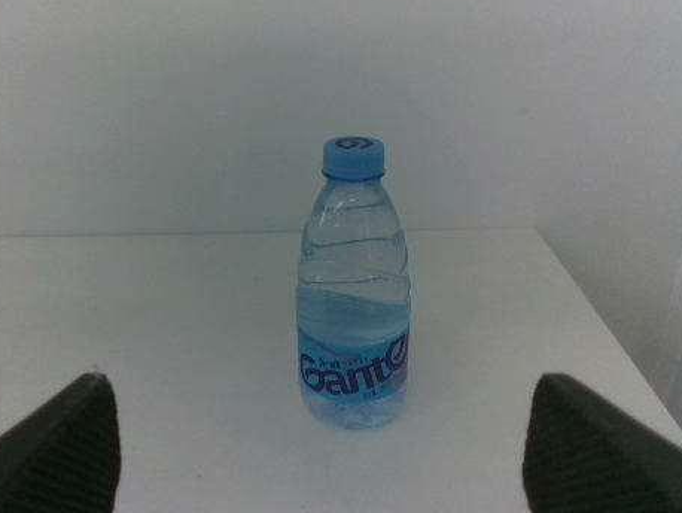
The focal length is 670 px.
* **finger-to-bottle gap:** 23.7 centimetres.
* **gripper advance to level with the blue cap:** 23.1 centimetres.
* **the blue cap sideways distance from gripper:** Right: 2.6 centimetres.
